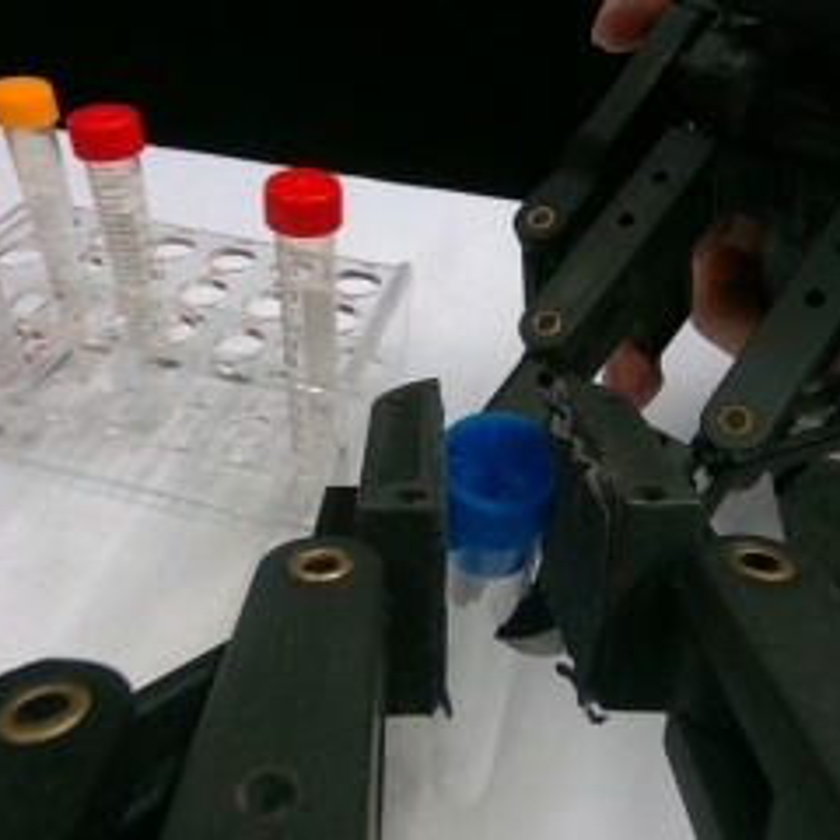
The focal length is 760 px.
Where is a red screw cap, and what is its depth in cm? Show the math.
Pixel: (302, 190)
Endpoints: (267, 203), (341, 203)
Size in pixels = 341 - 267 = 74 px
Real size ≈ 1.9 cm
Depth = focal length · real size / size in pixels = 760 · 1.9 / 74 = 19.5 cm
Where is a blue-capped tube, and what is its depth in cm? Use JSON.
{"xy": [498, 446], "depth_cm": 10.0}
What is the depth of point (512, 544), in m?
0.096
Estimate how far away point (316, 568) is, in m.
0.072
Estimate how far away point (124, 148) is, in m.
0.229
